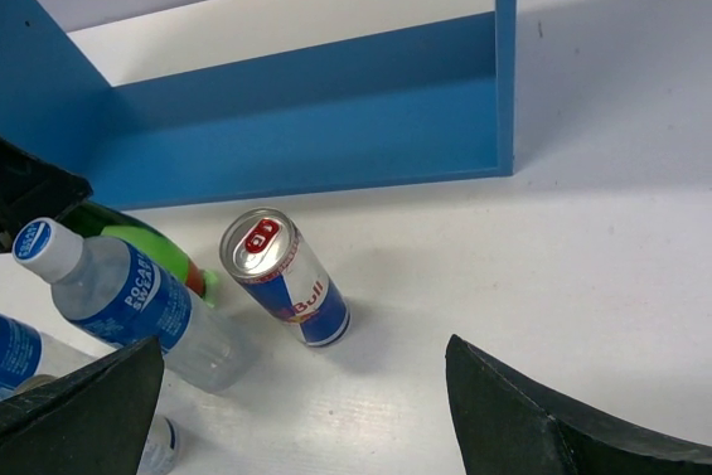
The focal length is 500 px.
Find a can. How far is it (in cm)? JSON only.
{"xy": [265, 255], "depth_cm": 30.8}
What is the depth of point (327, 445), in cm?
37.7
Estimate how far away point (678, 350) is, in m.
0.328
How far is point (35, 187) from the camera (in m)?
0.320
